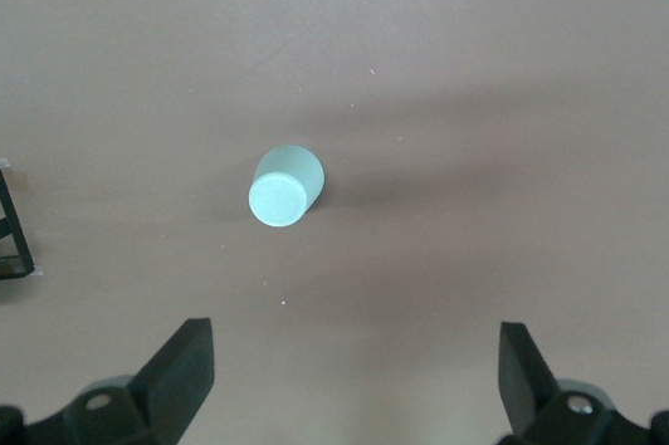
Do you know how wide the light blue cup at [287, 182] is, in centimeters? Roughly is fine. I'd estimate 7 centimeters.
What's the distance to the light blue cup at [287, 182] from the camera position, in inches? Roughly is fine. It's roughly 18 inches from the lens.
